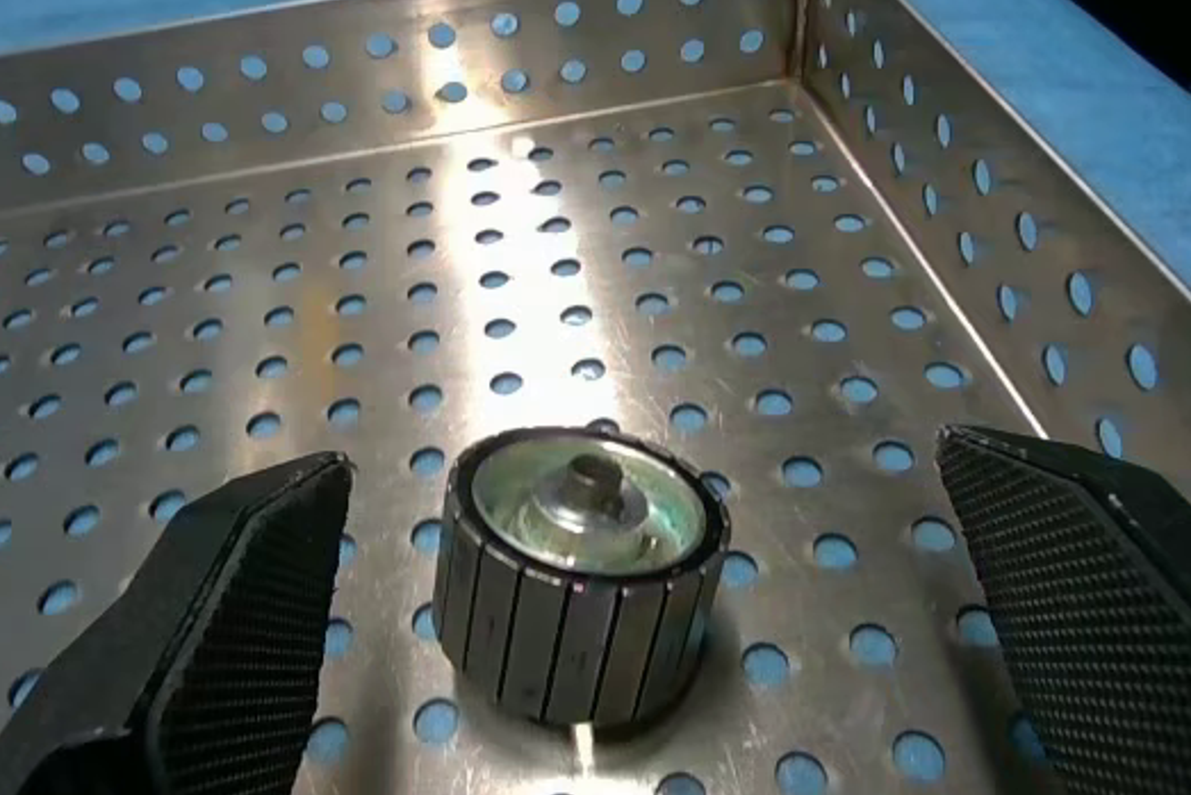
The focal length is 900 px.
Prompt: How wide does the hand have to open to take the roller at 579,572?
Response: 3.5cm

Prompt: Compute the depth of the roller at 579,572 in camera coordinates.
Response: 10.5cm

